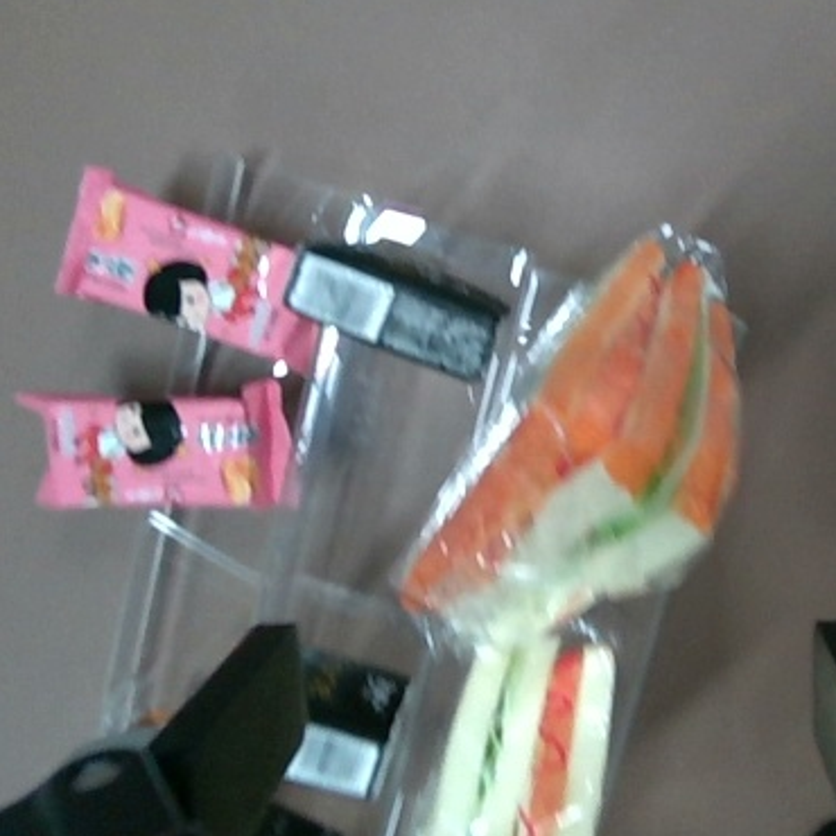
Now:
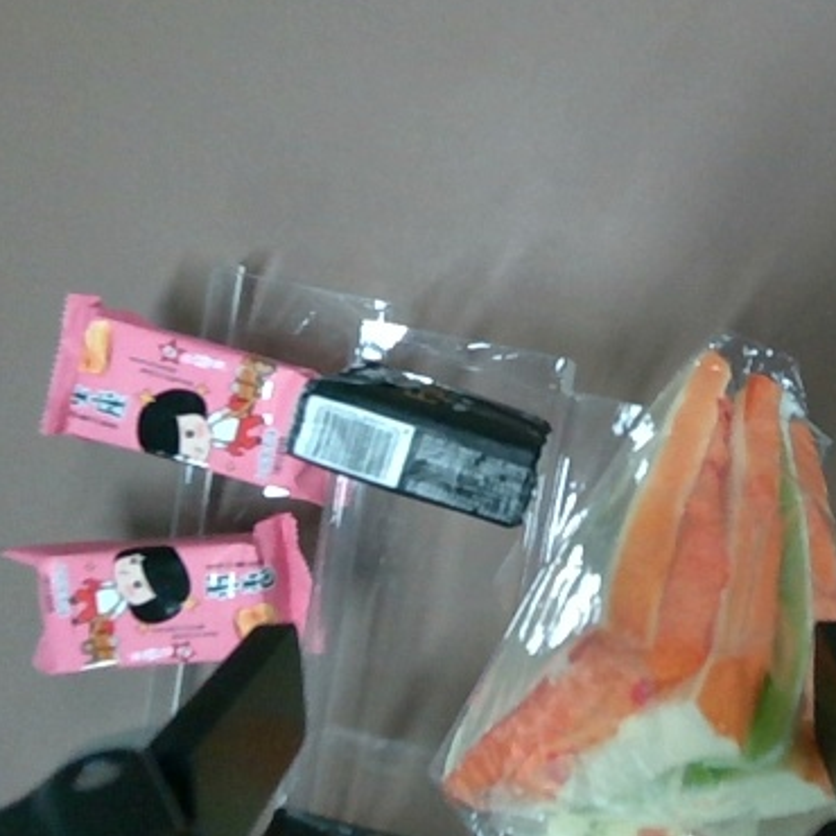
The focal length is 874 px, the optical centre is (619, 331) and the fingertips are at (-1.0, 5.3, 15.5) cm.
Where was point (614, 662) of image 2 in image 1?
[544, 435]
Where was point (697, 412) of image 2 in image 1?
[631, 280]
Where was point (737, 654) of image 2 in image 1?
[639, 444]
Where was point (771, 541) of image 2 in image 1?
[678, 373]
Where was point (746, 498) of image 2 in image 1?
[663, 342]
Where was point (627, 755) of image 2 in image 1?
[549, 522]
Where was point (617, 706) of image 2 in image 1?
[544, 478]
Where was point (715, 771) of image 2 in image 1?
[616, 528]
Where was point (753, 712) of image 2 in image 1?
[648, 481]
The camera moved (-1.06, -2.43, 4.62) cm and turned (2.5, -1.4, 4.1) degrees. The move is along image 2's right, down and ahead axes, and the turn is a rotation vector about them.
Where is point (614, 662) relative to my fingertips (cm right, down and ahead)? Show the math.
Match in image 1: (544, 435)
Lens distortion: small
With the camera's turn undone = (544, 435) rotated by (-2.5, 1.4, -4.1) degrees = (574, 478)
Disparity in y = 478 - 662 = -184 px
Pixels from centre = 478 - 331 = 147 px
Depth = (focal length * move down - pixels from centre * move ahead) / disparity = (874 * (-2.43) - 147 * 4.62) / (-184) = (-2123.82 - 679.14) / (-184) = -2802.96 / (-184) = 15.2 cm
Right of the camera = (x - centre x) * depth / focal length = (614 - 619) * 15.2 / 874 = -0.1 cm
Down from the camera = (y - centre y) * depth / focal length = (662 - 331) * 15.2 / 874 = 5.8 cm
Offset = (right, down, depth) - fingertips = (-0.1, 5.8, 15.2) - (-1.0, 5.3, 15.5) = (0.9, 0.5, -0.3) cm
Between the fingers? yes
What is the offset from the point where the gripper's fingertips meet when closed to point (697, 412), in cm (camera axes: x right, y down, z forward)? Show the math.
Match in image 1: (631, 280)
Lens distortion: small
With the camera's turn undone = (631, 280) rotated by (-2.5, 1.4, -4.1) degrees = (650, 317)
Disparity in y = 317 - 412 = -95 px
Pixels from centre = 317 - 331 = -14 px
Depth = (focal length * move down - pixels from centre * move ahead) / disparity = (874 * (-2.43) - (-14) * 4.62) / (-95) = (-2123.82 - (-64.68)) / (-95) = -2059.14 / (-95) = 21.7 cm
Right of the camera = (x - centre x) * depth / focal length = (697 - 619) * 21.7 / 874 = 1.9 cm
Down from the camera = (y - centre y) * depth / focal length = (412 - 331) * 21.7 / 874 = 2.0 cm
Offset = (right, down, depth) - fingertips = (1.9, 2.0, 21.7) - (-1.0, 5.3, 15.5) = (2.9, -3.3, 6.2) cm
Between the fingers? no
